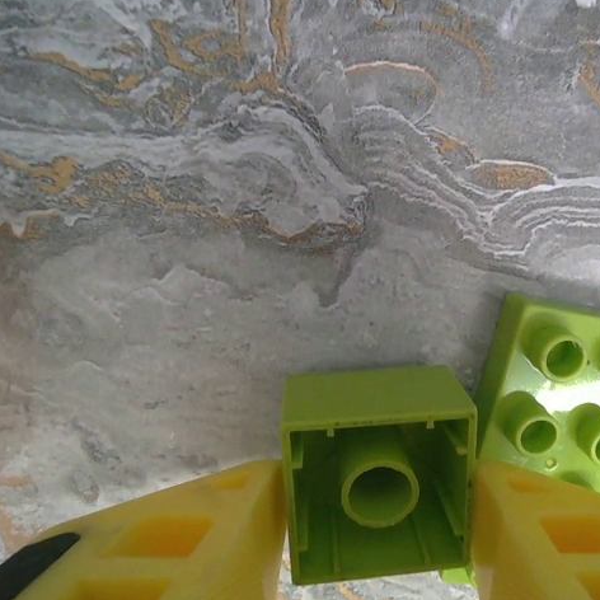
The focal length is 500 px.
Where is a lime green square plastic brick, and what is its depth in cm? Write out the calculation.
Pixel: (379, 444)
Opposite edges: (374, 371), (390, 573)
Size in pixels = sqrt((390 - 374)^2 + (573 - 371)^2) = 203 px
Actual size ≈ 3.7 cm
Distance = focal length * actual size / size in pixels = 500 * 3.7 / 203 = 9.1 cm
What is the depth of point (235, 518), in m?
0.068
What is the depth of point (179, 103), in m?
0.084
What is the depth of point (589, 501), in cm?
7.1
